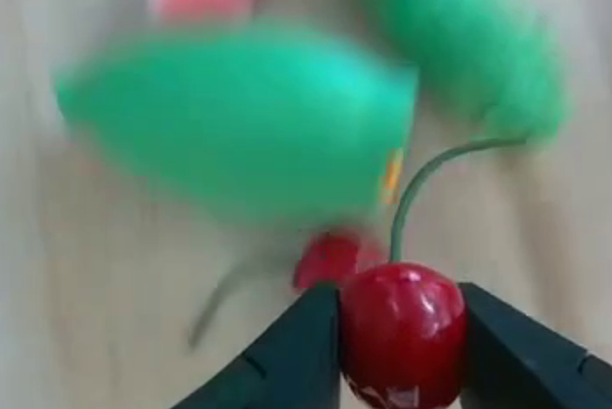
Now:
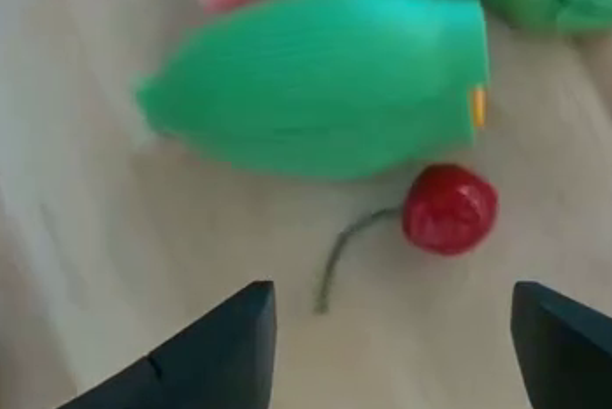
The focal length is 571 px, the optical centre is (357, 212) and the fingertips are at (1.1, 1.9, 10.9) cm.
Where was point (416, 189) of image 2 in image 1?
[314, 246]
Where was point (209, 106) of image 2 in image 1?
[124, 118]
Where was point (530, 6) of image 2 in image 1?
[463, 96]
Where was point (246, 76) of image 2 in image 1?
[168, 97]
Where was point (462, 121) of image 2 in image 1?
[373, 182]
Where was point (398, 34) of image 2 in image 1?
[332, 88]
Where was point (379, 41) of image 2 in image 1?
[308, 93]
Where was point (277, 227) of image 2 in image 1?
[167, 252]
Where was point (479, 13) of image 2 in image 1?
[414, 83]
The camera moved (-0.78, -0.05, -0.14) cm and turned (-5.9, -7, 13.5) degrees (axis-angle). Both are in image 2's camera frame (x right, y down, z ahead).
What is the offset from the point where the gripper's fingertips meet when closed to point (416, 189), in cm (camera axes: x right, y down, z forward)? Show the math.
Same point in image 1: (314, 246)
Lens distortion: small
With the camera's turn undone = (314, 246) rotated by (5.9, 7, -13.5) degrees = (385, 188)
Disparity in x = 385 - 416 = -31 px
Pixels from centre = 385 - 357 = 28 px
Depth = (focal length * move right - pixels from centre * move ahead) / disparity = (571 * (-0.78) - 28 * (-0.14)) / (-31) = (-445.38 - (-3.92)) / (-31) = -441.46 / (-31) = 14.2 cm
Right of the camera = (x - centre x) * depth / focal length = (416 - 357) * 14.2 / 571 = 1.5 cm
Down from the camera = (y - centre y) * depth / focal length = (189 - 212) * 14.2 / 571 = -0.6 cm
From the fingertips = (right, down, depth) - fingertips = (1.5, -0.6, 14.2) - (1.1, 1.9, 10.9) = (0.4, -2.5, 3.3) cm
If I closed now, would that point be between the fingertips? no
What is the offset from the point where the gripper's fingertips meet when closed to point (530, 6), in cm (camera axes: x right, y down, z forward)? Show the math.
Same point in image 1: (463, 96)
Lens distortion: small
With the camera's turn undone = (463, 96) rotated by (5.9, 7, -13.5) degrees = (501, -2)
Disparity in x = 501 - 530 = -29 px
Pixels from centre = 501 - 357 = 144 px
Depth = (focal length * move right - pixels from centre * move ahead) / disparity = (571 * (-0.78) - 144 * (-0.14)) / (-29) = (-445.38 - (-20.16)) / (-29) = -425.22 / (-29) = 14.7 cm
Right of the camera = (x - centre x) * depth / focal length = (530 - 357) * 14.7 / 571 = 4.5 cm
Down from the camera = (y - centre y) * depth / focal length = (6 - 212) * 14.7 / 571 = -5.3 cm
From the fingertips = (right, down, depth) - fingertips = (4.5, -5.3, 14.7) - (1.1, 1.9, 10.9) = (3.4, -7.2, 3.8) cm
If I closed now, would that point be between the fingertips? no
